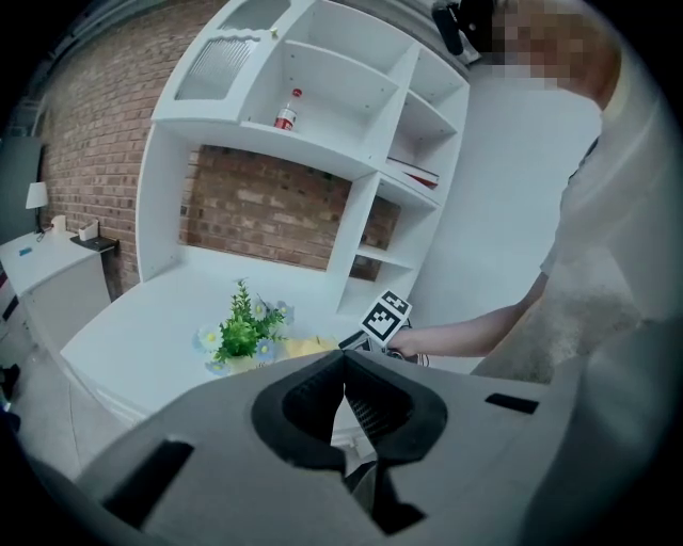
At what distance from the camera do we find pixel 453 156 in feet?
1.562

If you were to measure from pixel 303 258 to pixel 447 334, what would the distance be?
685mm

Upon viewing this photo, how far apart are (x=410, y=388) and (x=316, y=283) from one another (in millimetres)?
718

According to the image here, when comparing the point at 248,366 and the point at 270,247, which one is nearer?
the point at 248,366

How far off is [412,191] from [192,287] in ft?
2.741

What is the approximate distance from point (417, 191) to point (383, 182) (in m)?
0.124

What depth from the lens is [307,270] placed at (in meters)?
0.732

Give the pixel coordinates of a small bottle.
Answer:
(286, 111)

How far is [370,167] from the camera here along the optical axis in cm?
43.2

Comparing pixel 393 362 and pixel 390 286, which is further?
pixel 390 286

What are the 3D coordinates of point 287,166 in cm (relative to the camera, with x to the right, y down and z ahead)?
(-24.1, -46.1, 61.6)

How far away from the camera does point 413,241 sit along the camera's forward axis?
25.12 inches

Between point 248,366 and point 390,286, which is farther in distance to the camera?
point 390,286

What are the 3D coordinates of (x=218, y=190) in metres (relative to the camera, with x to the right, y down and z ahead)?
(-0.551, -0.361, 0.565)

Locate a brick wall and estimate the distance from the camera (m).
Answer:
(266, 209), 0.659 m

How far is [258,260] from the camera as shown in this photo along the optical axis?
0.658m

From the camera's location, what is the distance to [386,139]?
0.402 metres

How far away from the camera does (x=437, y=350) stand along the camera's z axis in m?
0.264

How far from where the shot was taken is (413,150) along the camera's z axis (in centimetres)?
65.1
